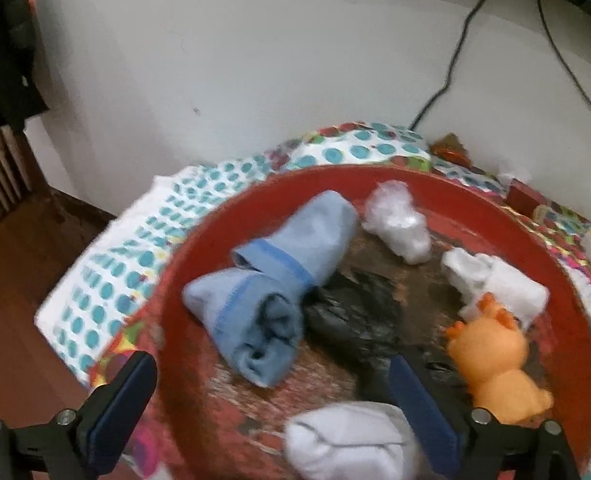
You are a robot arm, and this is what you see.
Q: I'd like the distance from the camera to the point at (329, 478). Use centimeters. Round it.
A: Roughly 9 cm from the viewpoint.
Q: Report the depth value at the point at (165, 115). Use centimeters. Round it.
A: It's roughly 64 cm from the lens.
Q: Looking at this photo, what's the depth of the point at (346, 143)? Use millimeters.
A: Somewhere near 351 mm.
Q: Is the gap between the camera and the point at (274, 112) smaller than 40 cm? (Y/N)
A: N
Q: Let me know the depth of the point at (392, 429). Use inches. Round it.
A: Looks like 4 in.
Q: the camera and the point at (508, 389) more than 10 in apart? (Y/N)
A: N
